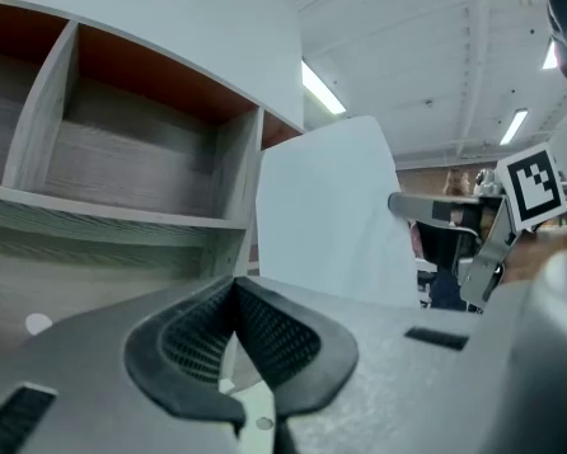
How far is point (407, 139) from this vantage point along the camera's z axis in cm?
368.2

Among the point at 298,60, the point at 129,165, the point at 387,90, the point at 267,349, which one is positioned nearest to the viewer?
the point at 267,349

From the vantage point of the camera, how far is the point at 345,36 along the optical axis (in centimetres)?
138.1

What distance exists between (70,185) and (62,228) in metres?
0.068

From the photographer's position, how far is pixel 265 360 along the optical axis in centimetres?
9.3

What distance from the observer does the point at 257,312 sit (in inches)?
3.78

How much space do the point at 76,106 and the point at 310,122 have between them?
3.742 metres

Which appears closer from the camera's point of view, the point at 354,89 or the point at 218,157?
the point at 218,157

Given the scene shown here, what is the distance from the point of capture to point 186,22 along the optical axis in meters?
0.243

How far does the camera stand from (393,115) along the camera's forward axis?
285.1 centimetres

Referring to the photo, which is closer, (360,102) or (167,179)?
(167,179)

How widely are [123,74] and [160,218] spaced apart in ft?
0.773

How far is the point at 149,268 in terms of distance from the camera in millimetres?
295

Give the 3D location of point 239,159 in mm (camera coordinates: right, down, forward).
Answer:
(-76, -120, 321)

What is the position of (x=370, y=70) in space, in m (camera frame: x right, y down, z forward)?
(1.210, -1.832, 1.888)

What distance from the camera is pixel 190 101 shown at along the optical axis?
0.259 metres

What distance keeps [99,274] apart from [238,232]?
0.246 m

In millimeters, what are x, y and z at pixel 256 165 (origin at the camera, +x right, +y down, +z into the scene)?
(-43, -99, 300)

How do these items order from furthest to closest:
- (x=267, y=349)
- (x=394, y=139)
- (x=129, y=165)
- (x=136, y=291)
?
(x=394, y=139), (x=136, y=291), (x=129, y=165), (x=267, y=349)

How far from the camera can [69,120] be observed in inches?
5.54

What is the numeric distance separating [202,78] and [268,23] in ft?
1.937

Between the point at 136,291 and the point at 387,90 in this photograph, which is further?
the point at 387,90

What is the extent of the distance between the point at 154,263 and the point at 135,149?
21.2 cm
